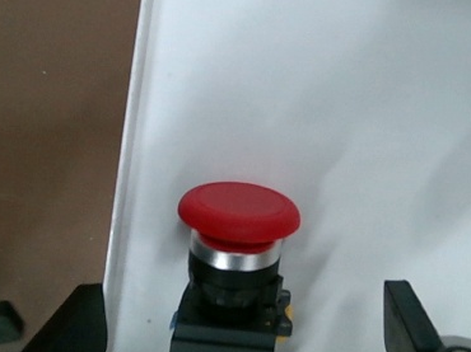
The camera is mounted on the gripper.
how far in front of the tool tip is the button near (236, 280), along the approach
2.7 centimetres.
